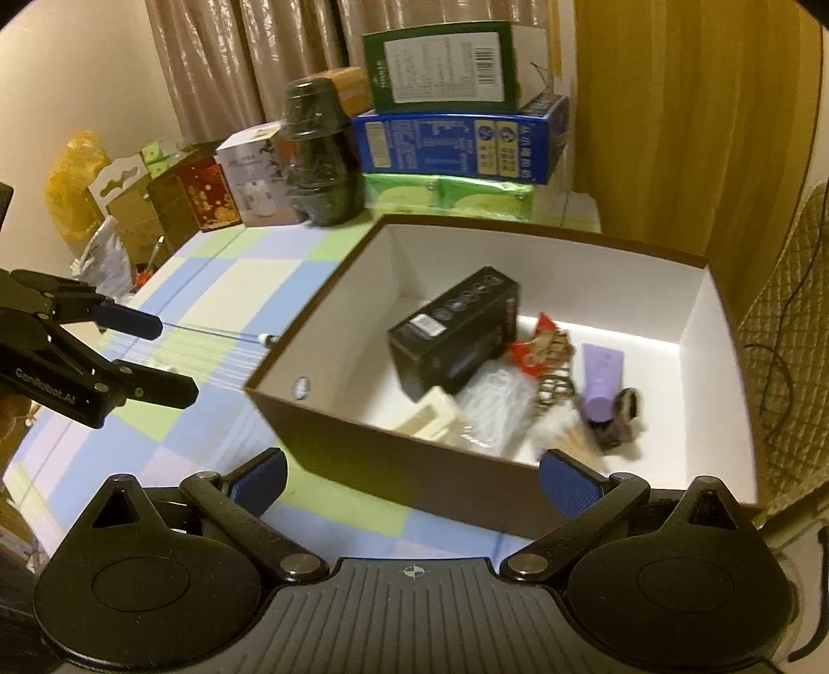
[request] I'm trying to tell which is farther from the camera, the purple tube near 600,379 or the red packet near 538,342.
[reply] The red packet, I'd say.
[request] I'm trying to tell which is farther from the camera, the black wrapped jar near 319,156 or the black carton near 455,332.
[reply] The black wrapped jar, I'd say.
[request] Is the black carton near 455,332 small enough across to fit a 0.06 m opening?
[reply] nope
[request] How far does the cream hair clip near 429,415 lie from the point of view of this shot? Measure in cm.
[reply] Around 30.2 cm.
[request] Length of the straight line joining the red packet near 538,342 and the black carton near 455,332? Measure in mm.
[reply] Estimated: 95 mm.
